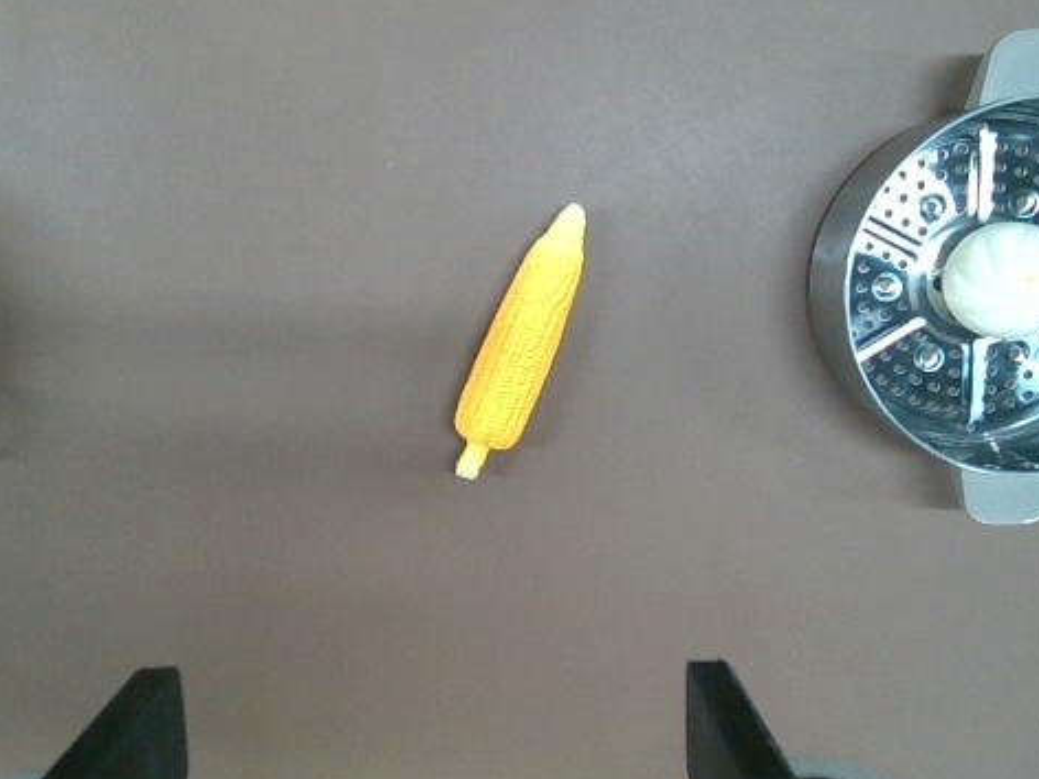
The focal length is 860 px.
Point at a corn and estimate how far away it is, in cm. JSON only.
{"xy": [516, 353], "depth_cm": 58.9}
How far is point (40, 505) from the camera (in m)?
0.670
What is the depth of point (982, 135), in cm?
56.9
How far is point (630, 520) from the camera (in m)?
0.643
